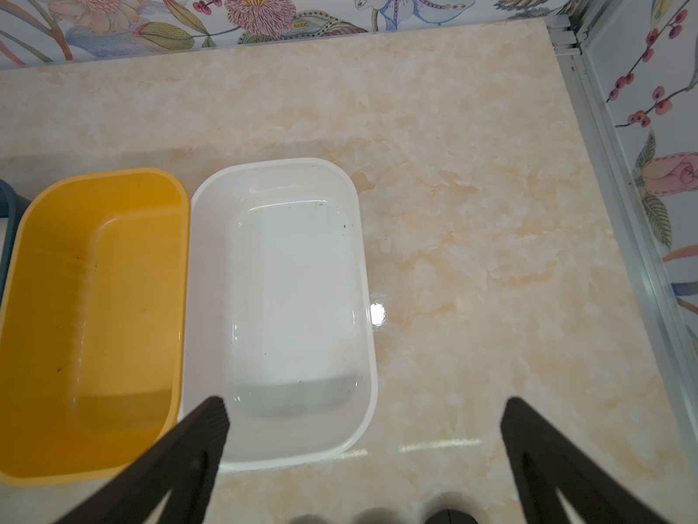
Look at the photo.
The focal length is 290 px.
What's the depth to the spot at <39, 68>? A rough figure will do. 0.42m
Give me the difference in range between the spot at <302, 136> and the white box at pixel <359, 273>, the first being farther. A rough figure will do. 0.11m
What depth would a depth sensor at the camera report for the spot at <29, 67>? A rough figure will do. 0.42m
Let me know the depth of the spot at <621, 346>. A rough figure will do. 0.29m
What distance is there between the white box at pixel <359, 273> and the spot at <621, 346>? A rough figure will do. 0.29m
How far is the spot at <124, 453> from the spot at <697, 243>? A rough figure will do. 0.61m
